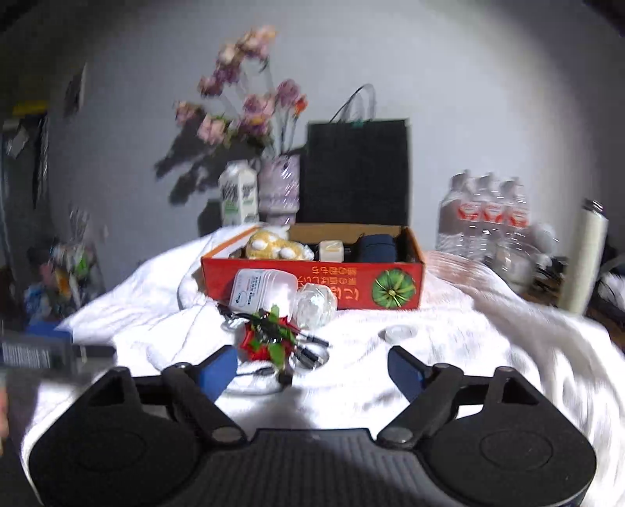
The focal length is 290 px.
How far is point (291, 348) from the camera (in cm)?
27.9
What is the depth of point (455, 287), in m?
0.417
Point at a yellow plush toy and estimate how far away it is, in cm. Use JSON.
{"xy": [274, 244], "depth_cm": 46.9}
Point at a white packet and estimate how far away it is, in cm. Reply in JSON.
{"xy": [264, 291], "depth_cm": 33.0}
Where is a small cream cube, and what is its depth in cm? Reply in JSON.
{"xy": [331, 250], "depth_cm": 51.7}
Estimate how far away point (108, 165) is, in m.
1.143
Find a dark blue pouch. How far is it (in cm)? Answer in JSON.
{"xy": [376, 247], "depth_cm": 48.2}
